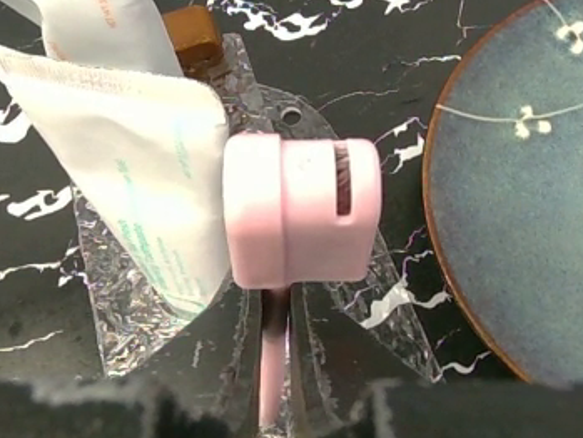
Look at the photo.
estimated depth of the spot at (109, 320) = 0.213m
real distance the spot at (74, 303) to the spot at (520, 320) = 0.189m
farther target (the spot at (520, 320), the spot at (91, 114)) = the spot at (520, 320)
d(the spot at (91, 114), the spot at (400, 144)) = 0.199m
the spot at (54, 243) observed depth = 0.304m
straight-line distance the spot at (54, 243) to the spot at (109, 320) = 0.106m
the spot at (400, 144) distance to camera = 0.304m
